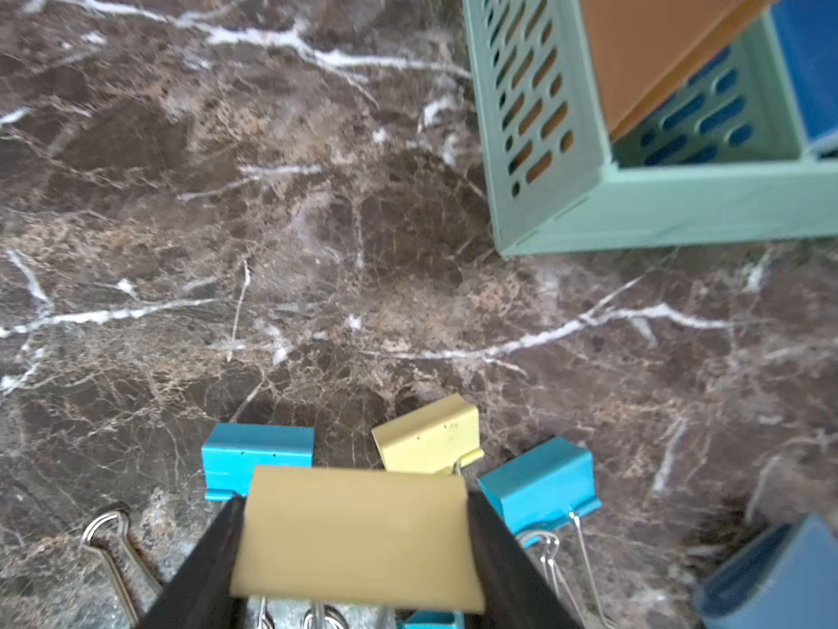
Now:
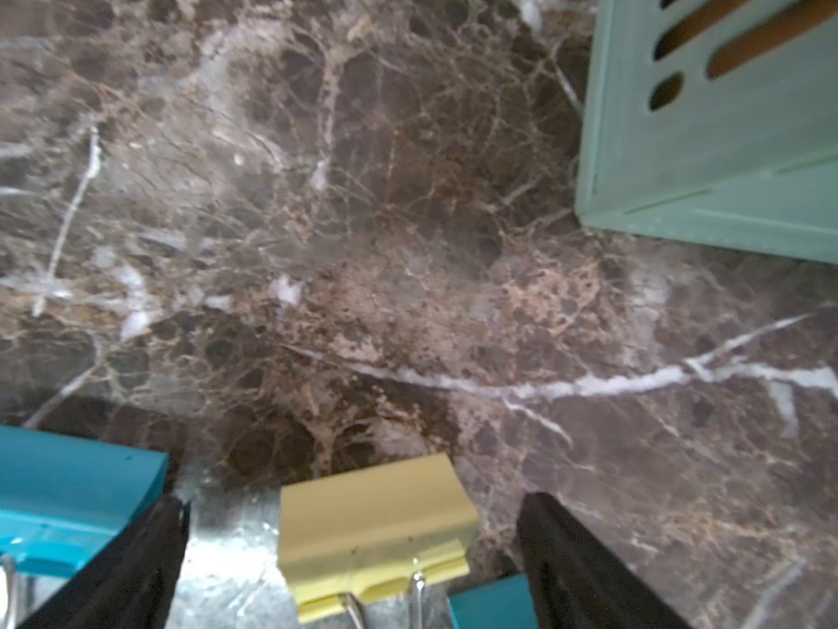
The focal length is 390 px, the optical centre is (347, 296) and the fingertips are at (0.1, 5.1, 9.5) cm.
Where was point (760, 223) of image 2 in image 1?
[590, 235]
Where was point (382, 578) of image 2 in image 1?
[440, 466]
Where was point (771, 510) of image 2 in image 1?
[656, 392]
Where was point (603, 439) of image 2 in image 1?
[544, 369]
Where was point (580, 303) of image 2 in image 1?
[511, 296]
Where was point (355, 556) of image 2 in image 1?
[419, 440]
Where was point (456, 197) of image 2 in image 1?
[432, 255]
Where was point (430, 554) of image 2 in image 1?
[460, 445]
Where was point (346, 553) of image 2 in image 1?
[415, 439]
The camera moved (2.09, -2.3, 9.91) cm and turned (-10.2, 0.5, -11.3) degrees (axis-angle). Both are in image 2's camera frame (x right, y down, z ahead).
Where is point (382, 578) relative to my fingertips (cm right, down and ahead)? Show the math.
In image 1: (440, 466)
Lens distortion: small
With the camera's turn undone = (440, 466) rotated by (10.2, -0.5, 11.3) degrees = (405, 402)
Parallax in y = 402 - 578 = -176 px
Pixels from centre = 402 - 296 = 106 px
Depth = (focal length * move down - pixels from centre * move ahead) / parallax = (390 * (-2.3) - 106 * 9.91) / (-176) = (-897 - 1050.46) / (-176) = -1947.46 / (-176) = 11.1 cm
Right of the camera ≈ 1.0 cm
Down from the camera ≈ 7.5 cm
From the fingertips = (right, down, depth) - fingertips = (1.0, 7.5, 11.1) - (0.1, 5.1, 9.5) = (0.9, 2.4, 1.6) cm
Would the fingertips close on that exact spot? no
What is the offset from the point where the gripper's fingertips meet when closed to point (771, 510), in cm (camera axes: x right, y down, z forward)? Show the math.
In image 1: (656, 392)
Lens distortion: small
With the camera's turn undone = (656, 392) rotated by (10.2, -0.5, 11.3) degrees = (622, 376)
Parallax in x = 622 - 771 = -149 px
Pixels from centre = 622 - 347 = 275 px
Depth = (focal length * move right - pixels from centre * move ahead) / parallax = (390 * 2.09 - 275 * 9.91) / (-149) = (815.1 - 2725.25) / (-149) = -1910.15 / (-149) = 12.8 cm
Right of the camera ≈ 14.0 cm
Down from the camera ≈ 6.5 cm
From the fingertips = (right, down, depth) - fingertips = (14.0, 6.5, 12.8) - (0.1, 5.1, 9.5) = (13.9, 1.4, 3.3) cm
Would the fingertips close on that exact spot? no
